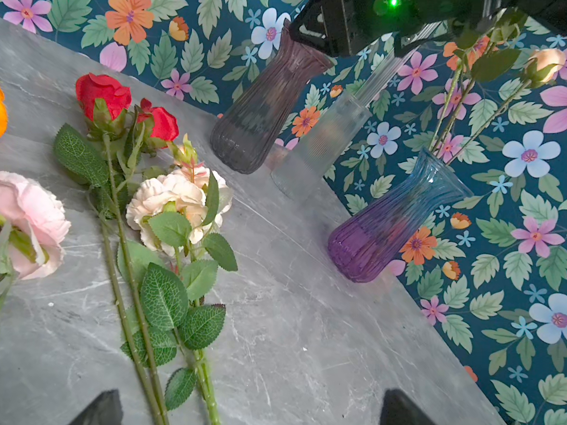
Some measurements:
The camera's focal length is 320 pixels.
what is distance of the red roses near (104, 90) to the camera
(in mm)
About 318 millimeters.
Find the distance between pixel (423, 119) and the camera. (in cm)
Close to 83.1 centimeters.
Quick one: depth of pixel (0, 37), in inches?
Maybe 14.3 inches.
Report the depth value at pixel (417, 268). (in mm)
I'd say 800 millimeters.
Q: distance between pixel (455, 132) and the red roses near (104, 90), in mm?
Looks like 743 millimeters.
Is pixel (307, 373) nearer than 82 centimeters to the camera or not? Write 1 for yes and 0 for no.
1
